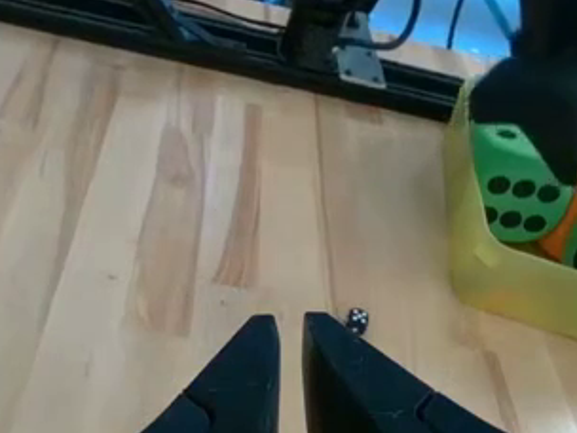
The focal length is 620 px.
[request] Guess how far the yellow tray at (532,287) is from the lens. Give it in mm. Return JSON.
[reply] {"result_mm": 466}
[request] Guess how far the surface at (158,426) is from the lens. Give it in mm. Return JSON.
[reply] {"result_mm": 66}
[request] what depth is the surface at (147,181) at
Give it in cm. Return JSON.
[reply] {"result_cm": 47.6}
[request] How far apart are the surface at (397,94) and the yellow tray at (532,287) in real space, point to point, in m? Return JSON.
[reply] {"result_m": 0.269}
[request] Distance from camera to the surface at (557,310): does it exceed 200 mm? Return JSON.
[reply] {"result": true}
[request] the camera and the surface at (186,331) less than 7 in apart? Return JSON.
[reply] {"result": false}
